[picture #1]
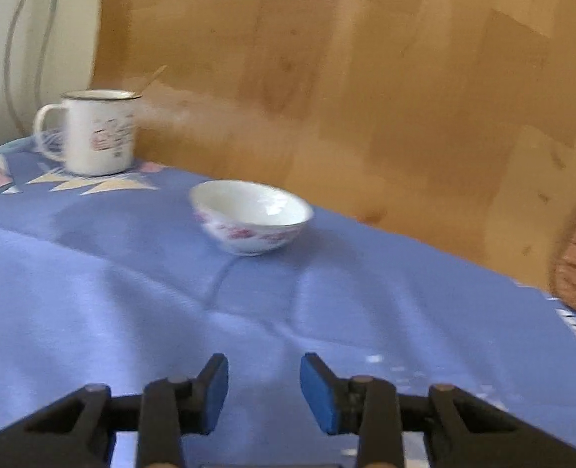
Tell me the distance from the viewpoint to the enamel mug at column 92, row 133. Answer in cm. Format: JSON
{"value_cm": 33.4}
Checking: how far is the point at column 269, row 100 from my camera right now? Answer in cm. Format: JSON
{"value_cm": 44.7}
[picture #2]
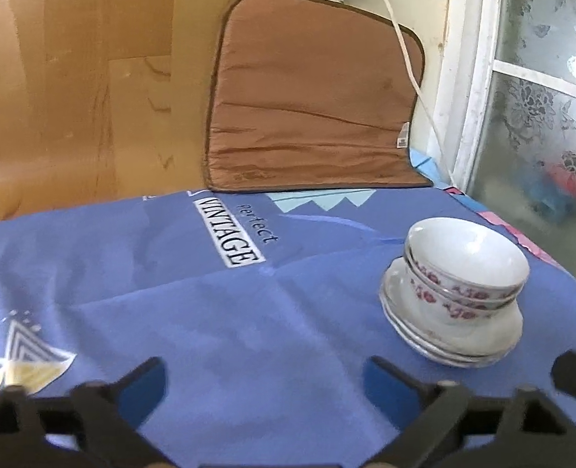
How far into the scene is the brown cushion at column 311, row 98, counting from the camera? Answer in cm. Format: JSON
{"value_cm": 55.7}
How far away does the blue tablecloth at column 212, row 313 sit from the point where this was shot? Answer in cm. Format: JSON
{"value_cm": 26.7}
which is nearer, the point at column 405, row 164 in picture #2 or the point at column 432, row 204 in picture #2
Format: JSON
{"value": "point at column 432, row 204 in picture #2"}
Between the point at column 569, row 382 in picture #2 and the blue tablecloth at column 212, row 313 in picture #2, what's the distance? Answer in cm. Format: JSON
{"value_cm": 23.6}
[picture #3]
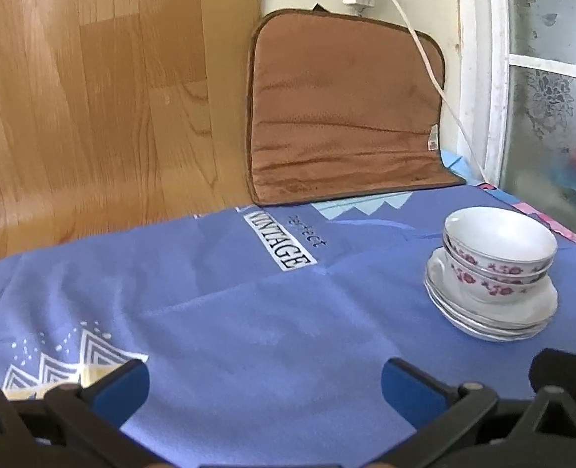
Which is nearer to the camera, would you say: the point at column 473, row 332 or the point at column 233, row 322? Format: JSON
{"value": "point at column 473, row 332"}
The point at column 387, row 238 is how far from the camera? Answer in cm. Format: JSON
{"value_cm": 40.1}
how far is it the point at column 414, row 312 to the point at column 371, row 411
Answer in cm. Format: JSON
{"value_cm": 10.4}
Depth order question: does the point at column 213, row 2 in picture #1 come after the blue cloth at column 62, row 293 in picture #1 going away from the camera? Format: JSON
{"value": true}
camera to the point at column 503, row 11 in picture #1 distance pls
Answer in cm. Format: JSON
{"value_cm": 33.9}
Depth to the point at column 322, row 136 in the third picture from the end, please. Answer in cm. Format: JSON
{"value_cm": 45.3}
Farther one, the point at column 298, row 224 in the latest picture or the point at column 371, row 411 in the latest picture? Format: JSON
{"value": "point at column 298, row 224 in the latest picture"}
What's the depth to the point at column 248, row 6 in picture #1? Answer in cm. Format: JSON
{"value_cm": 39.7}
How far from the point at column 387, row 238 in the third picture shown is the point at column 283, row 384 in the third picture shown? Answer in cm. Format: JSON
{"value_cm": 22.5}
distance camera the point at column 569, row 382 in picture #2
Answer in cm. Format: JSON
{"value_cm": 12.6}
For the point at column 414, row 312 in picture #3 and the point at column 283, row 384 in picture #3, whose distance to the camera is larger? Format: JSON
{"value": "point at column 414, row 312 in picture #3"}
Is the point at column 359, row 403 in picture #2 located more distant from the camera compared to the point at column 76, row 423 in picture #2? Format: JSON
{"value": true}
